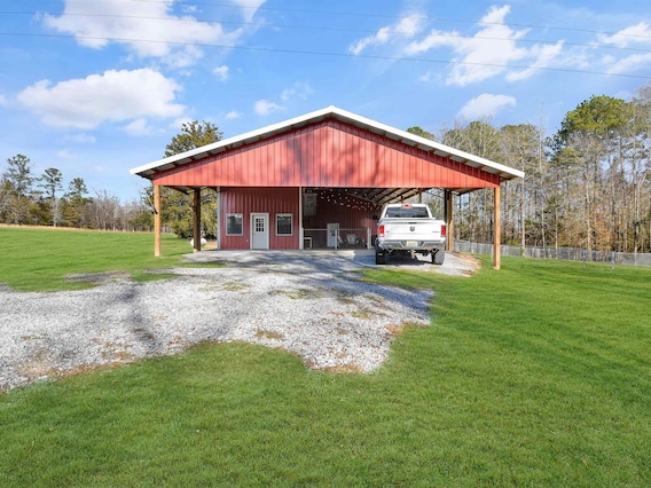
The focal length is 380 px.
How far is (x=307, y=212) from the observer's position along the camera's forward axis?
24766 millimetres

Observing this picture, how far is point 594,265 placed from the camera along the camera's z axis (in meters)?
17.9

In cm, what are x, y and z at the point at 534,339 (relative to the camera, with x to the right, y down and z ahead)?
(323, 148, 599)

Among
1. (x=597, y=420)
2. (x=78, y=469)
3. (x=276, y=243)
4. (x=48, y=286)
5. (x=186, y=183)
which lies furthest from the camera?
(x=276, y=243)

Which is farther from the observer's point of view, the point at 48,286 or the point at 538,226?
the point at 538,226

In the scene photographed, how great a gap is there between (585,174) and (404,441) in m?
38.1

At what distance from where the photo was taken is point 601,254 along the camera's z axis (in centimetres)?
2418

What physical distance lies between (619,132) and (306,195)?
29.7 metres

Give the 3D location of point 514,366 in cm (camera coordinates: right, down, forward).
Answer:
(239, 155, 492)

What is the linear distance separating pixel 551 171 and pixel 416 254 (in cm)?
2722

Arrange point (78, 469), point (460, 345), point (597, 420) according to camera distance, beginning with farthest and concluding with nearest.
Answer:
point (460, 345), point (597, 420), point (78, 469)

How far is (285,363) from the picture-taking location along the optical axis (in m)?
4.88

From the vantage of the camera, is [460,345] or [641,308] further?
[641,308]

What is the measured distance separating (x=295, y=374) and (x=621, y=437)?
10.4 ft

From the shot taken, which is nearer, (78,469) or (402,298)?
(78,469)

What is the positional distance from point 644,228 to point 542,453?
114ft

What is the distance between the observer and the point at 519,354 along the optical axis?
5332 mm

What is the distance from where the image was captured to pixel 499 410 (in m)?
3.80

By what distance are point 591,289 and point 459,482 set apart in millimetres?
9935

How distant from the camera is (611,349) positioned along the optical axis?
18.2 ft

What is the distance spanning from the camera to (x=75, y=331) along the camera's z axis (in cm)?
581

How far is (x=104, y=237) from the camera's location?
41.6m

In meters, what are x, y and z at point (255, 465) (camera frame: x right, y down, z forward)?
(-0.53, 1.67, 2.88)
